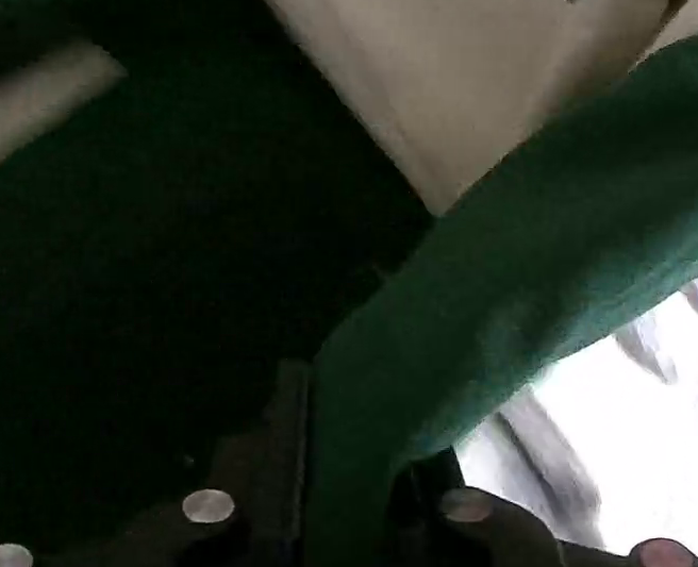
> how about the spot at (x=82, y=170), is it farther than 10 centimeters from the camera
Yes
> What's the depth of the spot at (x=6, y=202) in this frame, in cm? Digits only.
22.2
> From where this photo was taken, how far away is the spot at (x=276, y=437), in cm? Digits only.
10.4
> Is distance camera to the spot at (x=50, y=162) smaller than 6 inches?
No
